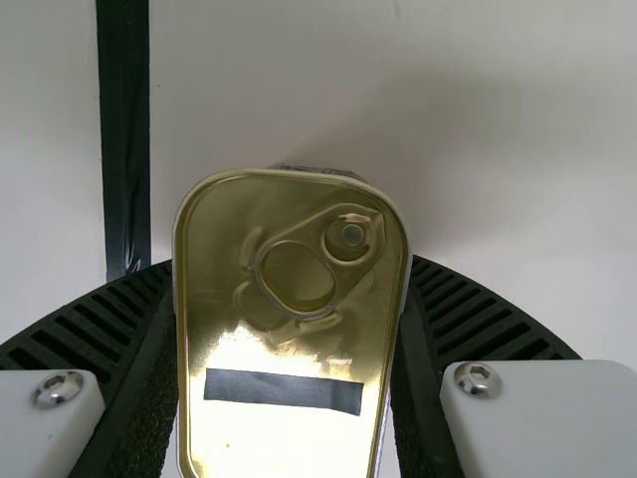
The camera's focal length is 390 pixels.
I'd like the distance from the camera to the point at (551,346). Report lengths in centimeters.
7.5
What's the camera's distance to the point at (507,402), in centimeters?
6.0
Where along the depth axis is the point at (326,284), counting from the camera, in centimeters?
9.2
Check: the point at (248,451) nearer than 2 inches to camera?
no
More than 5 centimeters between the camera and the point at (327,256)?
yes
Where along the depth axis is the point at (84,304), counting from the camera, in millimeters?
87
